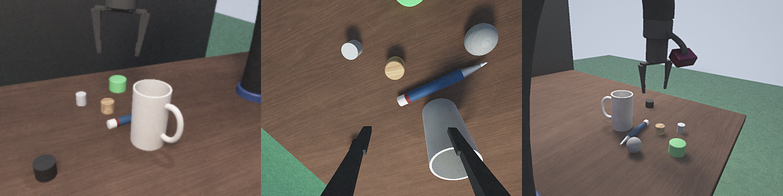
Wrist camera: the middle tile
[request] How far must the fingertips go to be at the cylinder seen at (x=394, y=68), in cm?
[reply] About 11.3 centimeters straight-line.
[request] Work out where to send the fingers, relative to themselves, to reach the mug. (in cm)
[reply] The fingertips need to go 4.3 centimeters right, 5.3 centimeters down and 4.1 centimeters forward.
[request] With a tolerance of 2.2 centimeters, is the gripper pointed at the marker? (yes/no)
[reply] No.
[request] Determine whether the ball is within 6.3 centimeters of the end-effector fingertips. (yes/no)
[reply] No.
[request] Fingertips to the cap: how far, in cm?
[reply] I estimate 14.1 centimeters.
